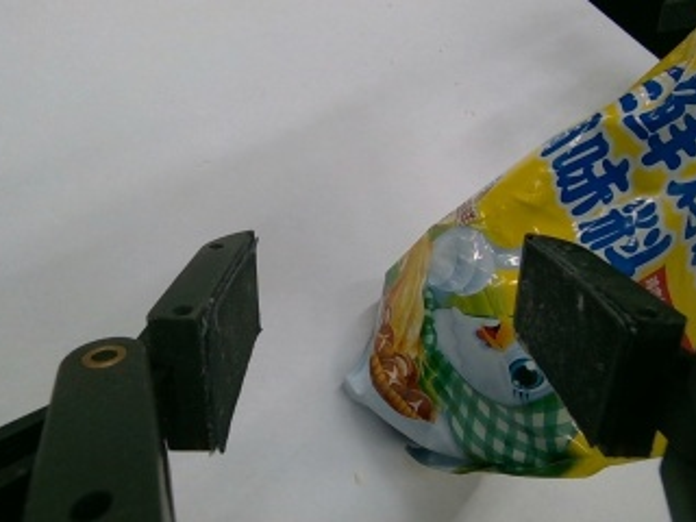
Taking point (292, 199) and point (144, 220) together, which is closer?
point (144, 220)

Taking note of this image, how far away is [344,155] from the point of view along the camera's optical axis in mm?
277

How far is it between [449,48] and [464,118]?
7.8cm

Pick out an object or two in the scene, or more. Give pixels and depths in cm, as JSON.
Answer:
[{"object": "pouch", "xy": [688, 164], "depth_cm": 12.8}]

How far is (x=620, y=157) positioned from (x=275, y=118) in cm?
18.8

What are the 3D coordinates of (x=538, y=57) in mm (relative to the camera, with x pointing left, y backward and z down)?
(-170, -424, -183)

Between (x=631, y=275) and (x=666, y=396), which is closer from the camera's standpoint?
(x=666, y=396)

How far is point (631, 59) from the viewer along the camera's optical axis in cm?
49.2

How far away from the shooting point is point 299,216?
24.4 centimetres

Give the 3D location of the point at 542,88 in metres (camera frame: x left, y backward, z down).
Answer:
(-0.165, -0.401, -0.147)

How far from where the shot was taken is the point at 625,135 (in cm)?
13.9

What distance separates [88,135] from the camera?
223 millimetres

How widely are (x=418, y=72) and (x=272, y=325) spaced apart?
0.232 meters

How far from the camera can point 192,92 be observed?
0.260 m

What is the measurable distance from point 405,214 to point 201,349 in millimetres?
212

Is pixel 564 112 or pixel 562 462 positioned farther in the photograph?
pixel 564 112

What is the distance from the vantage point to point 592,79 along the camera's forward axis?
17.32 inches

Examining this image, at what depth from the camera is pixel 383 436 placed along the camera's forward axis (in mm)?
202
